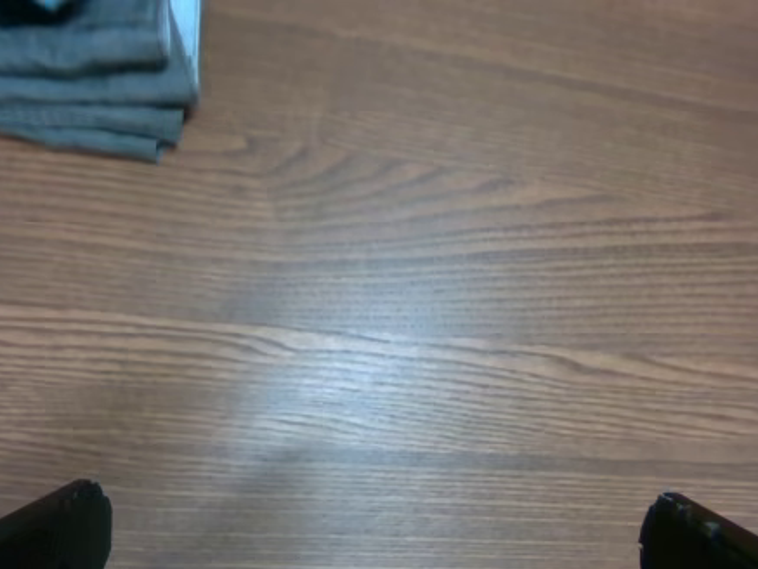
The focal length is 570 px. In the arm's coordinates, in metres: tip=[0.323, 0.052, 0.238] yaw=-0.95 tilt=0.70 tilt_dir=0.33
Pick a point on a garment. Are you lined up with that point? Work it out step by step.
Garment: at (78, 84)
Going straight down, the gripper lands at: (279, 454)
Error right in the image: about -0.118 m
Error up in the image: about 0.195 m
Image right, in the arm's axes = (cos(yaw), sin(yaw)) = (cos(-0.95), sin(-0.95)) = (0.582, -0.813)
Image up, in the arm's axes = (-sin(yaw), cos(yaw)) = (0.813, 0.582)
Move = error right * image right + error up * image up = -0.118 * (0.582, -0.813) + 0.195 * (0.813, 0.582) = (0.090, 0.209) m
Target = tip + move = (0.323, 0.052) + (0.090, 0.209) = (0.413, 0.261) m
Length of the move = sqrt(0.090^2 + 0.209^2) = 0.228 m
Lined up (within 0.02 m)? 0.228 >= 0.02, so no
